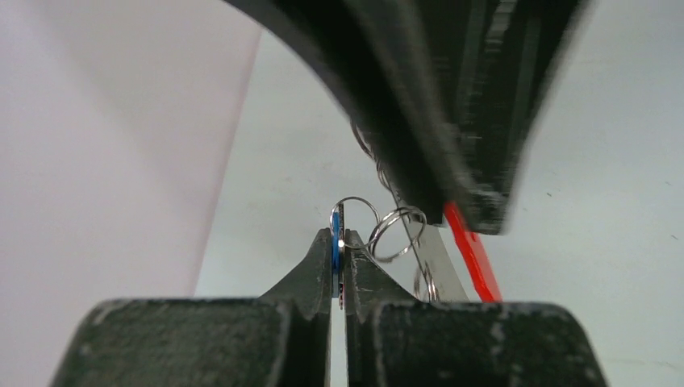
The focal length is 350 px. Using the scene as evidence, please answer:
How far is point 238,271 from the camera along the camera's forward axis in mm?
599

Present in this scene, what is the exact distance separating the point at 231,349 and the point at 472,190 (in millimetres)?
85

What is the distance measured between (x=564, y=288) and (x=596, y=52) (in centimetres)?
22.2

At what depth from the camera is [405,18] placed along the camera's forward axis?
81 mm

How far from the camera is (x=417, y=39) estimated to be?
84 millimetres

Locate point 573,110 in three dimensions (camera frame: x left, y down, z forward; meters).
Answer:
(-0.217, -0.080, 0.327)

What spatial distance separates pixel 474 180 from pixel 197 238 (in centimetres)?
66.3

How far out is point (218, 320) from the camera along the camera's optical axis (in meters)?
0.033

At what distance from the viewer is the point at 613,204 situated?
0.293 metres

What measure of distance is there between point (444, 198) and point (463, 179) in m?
0.030

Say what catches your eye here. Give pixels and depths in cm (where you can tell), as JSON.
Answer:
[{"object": "blue-headed key", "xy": [334, 243], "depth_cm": 12.1}, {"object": "silver key blade", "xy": [440, 265]}]

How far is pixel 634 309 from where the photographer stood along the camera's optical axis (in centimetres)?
27.1

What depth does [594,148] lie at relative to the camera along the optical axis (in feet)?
1.016

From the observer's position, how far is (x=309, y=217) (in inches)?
20.41

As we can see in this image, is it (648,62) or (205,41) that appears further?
(205,41)

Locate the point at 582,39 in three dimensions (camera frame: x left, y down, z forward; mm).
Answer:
(-232, -151, 334)

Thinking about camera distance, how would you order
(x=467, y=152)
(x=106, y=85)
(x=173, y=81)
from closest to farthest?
(x=467, y=152) → (x=106, y=85) → (x=173, y=81)

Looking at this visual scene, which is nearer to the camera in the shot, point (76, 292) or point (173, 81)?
point (76, 292)
